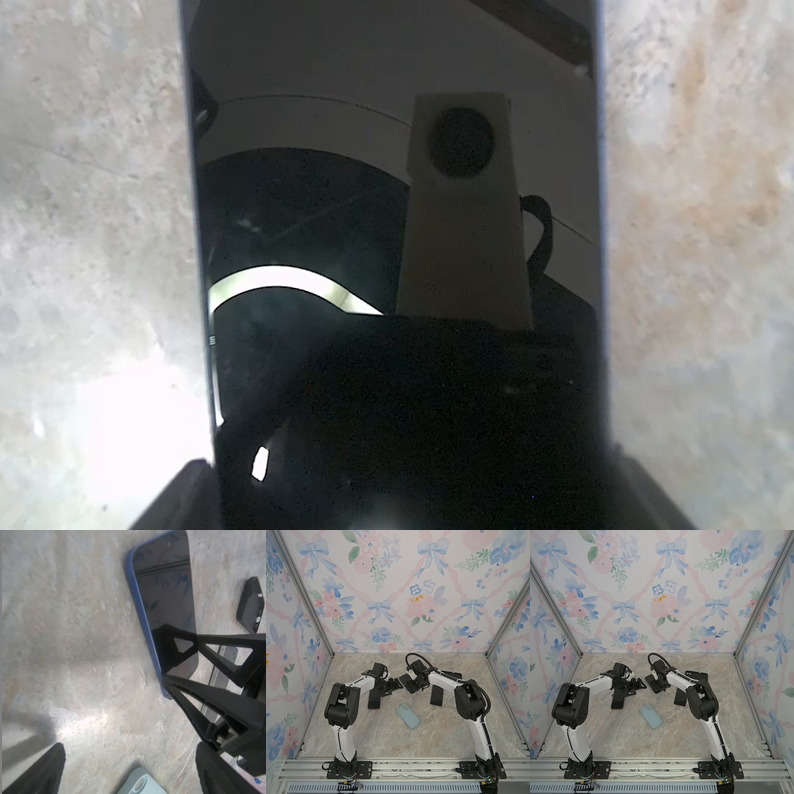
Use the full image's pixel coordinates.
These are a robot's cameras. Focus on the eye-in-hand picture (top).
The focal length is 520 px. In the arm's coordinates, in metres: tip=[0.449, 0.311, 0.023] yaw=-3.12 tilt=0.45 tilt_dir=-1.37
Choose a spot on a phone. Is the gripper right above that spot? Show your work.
Phone: at (397, 88)
Where the gripper would land: (402, 491)
Offset right in the image ≈ -0.001 m
Offset up in the image ≈ 0.067 m
Image right, in the arm's axes = (cos(yaw), sin(yaw)) = (cos(-3.12), sin(-3.12)) = (-1.000, -0.022)
Image up, in the arm's axes = (-sin(yaw), cos(yaw)) = (0.022, -1.000)
Move = offset right × image right + offset up × image up = -0.001 × (-1.000, -0.022) + 0.067 × (0.022, -1.000) = (0.002, -0.067) m
New position = tip + move = (0.449, 0.311) + (0.002, -0.067) = (0.451, 0.244) m
Length of the move = √(0.002² + (-0.067)²) = 0.067 m
Lined up (within 0.02 m)? 0.067 ≥ 0.02, so no
